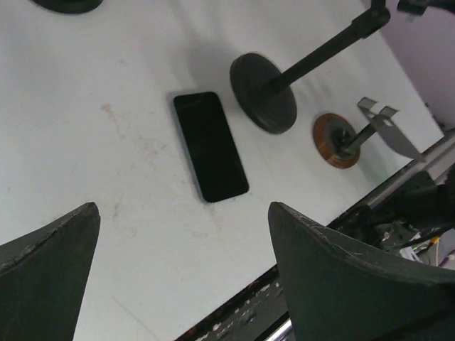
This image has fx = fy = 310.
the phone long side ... 144 mm
